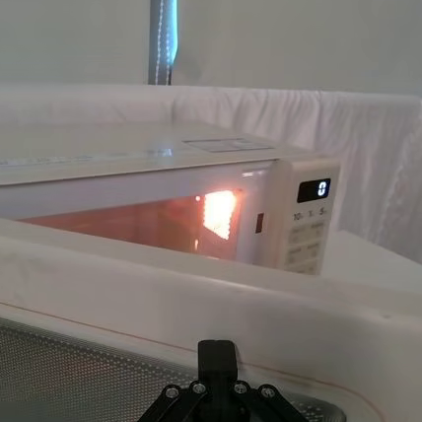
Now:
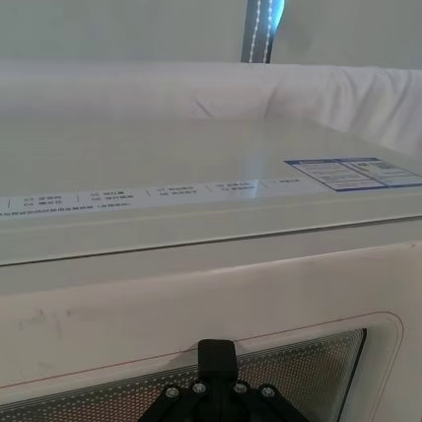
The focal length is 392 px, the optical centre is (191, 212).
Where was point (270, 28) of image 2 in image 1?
[169, 61]
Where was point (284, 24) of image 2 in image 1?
[179, 58]
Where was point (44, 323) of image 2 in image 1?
[60, 196]
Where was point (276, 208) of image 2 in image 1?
[173, 154]
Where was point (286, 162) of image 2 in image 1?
[183, 141]
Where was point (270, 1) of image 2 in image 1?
[167, 42]
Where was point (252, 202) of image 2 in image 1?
[160, 153]
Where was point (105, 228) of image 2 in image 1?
[81, 162]
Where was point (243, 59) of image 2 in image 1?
[150, 85]
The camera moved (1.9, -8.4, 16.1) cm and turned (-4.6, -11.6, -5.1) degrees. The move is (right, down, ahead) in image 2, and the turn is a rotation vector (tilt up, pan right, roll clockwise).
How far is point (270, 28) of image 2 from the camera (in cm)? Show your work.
Same point in image 1: (169, 61)
Lens distortion: small
Corrected for the turn = (169, 61) rotated by (4.6, 11.6, 5.1) degrees = (265, 24)
Disparity in x = 265 − 270 = -5 px, too small to triangulate
Depth ≈ 67.5 cm
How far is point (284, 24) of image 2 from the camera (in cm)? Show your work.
Same point in image 1: (179, 58)
Lens distortion: small
Corrected for the turn = (179, 58) rotated by (4.6, 11.6, 5.1) degrees = (276, 20)
Disparity in x = 276 − 284 = -8 px, too small to triangulate
Depth ≈ 69.1 cm
